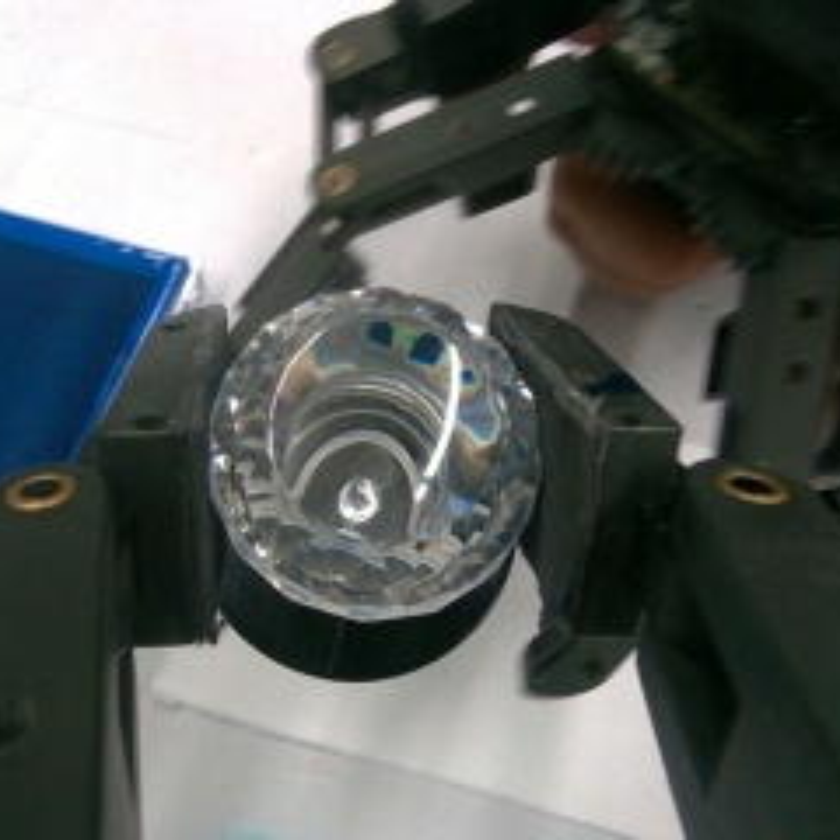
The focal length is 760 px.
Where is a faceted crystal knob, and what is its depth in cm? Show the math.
Location: (372, 428)
Opposite edges: (374, 292), (374, 617)
Size in pixels = 617 − 292 = 325 px
Real size ≈ 4.2 cm
Distance from the camera = focal length × real size / size in pixels = 760 × 4.2 / 325 = 9.8 cm
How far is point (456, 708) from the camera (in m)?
0.189
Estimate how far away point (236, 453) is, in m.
0.094
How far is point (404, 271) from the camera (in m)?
0.240
